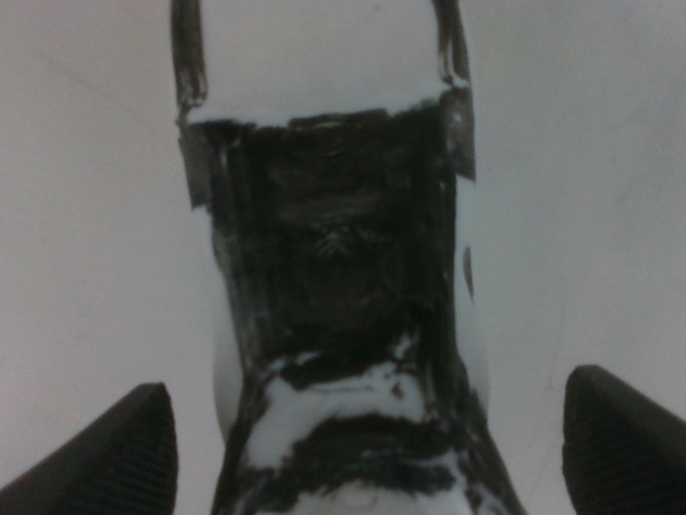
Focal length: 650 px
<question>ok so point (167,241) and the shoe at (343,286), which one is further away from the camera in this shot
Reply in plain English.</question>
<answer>Point (167,241) sits farther back.</answer>
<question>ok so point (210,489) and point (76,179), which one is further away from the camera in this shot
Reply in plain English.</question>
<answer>Point (210,489) sits farther back.</answer>
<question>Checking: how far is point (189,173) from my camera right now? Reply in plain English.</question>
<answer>Somewhere near 9.4 cm.</answer>
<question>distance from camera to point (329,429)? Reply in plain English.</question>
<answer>It's about 8.4 cm away.</answer>
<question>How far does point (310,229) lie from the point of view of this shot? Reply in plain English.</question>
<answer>Around 8.8 cm.</answer>
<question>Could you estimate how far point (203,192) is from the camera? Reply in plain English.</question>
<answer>It's roughly 9.2 cm from the lens.</answer>
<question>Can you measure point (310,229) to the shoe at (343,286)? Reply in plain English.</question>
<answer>The distance is about 0.9 cm.</answer>
